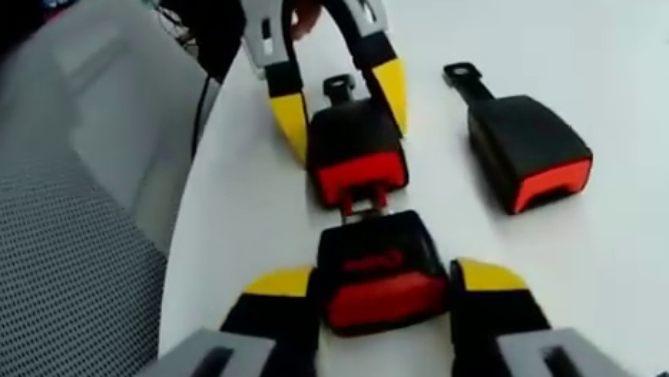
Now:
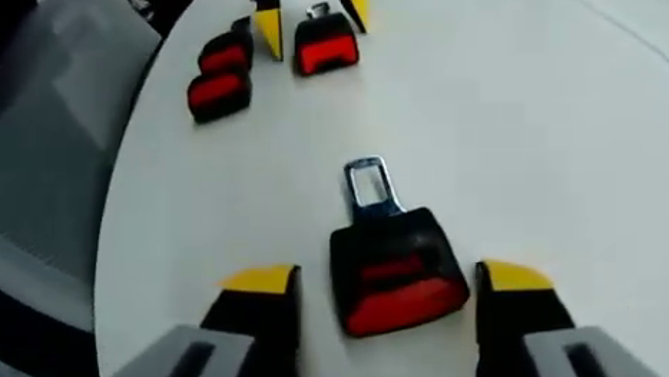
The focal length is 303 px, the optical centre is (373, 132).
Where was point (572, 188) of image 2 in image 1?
out of view
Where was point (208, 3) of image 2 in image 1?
hidden
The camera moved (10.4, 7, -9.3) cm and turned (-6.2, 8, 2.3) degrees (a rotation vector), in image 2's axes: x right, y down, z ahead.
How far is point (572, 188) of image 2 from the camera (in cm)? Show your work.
Match in image 1: out of view, so can't triangulate
Estimated depth ≈ 14.5 cm
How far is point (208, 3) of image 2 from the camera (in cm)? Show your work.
Match in image 1: hidden, so can't triangulate
Estimated depth ≈ 47.4 cm
